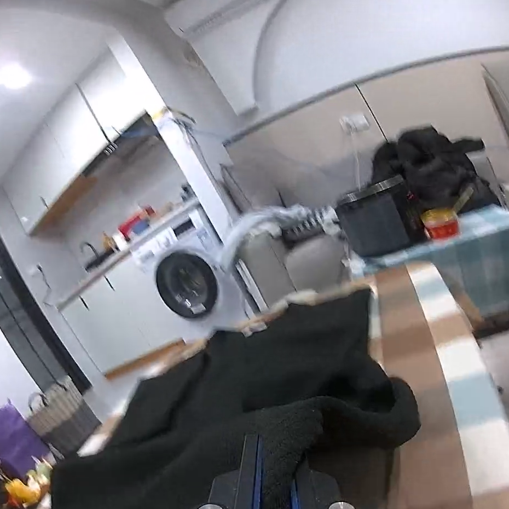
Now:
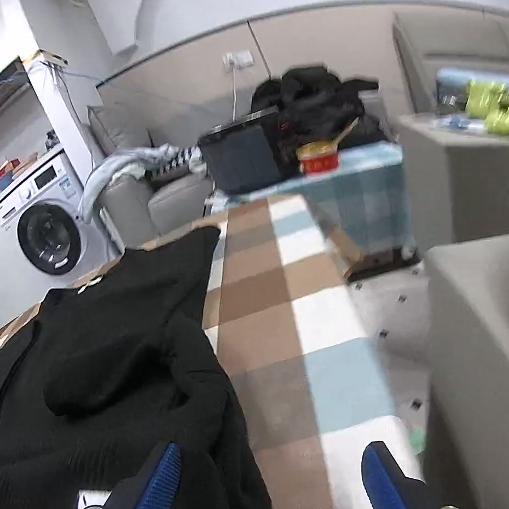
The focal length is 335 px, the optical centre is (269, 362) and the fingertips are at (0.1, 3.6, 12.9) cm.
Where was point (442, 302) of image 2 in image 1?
out of view
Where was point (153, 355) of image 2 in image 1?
[342, 380]
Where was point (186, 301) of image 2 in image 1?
[359, 345]
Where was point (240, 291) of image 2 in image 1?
[396, 339]
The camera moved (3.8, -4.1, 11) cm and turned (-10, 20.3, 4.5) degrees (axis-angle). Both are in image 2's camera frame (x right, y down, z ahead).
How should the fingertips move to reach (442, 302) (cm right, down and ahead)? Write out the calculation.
Match in image 1: out of view, so can't triangulate
Depth by eye ≈ 17.8 cm
Right of the camera ≈ 10.3 cm
Down from the camera ≈ -3.6 cm
Offset = (right, down, depth) - fingertips = (10.3, -3.6, 17.8) - (0.1, 3.6, 12.9) = (10.2, -7.2, 4.9) cm
Between the fingers? no
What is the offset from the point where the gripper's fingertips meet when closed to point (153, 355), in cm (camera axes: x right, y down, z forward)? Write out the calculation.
Match in image 1: (342, 380)
Lens distortion: too large to triangulate
Depth by eye ≈ 26.0 cm
Right of the camera ≈ -9.4 cm
Down from the camera ≈ -0.6 cm
Offset = (right, down, depth) - fingertips = (-9.4, -0.6, 26.0) - (0.1, 3.6, 12.9) = (-9.5, -4.2, 13.1) cm
Between the fingers? no
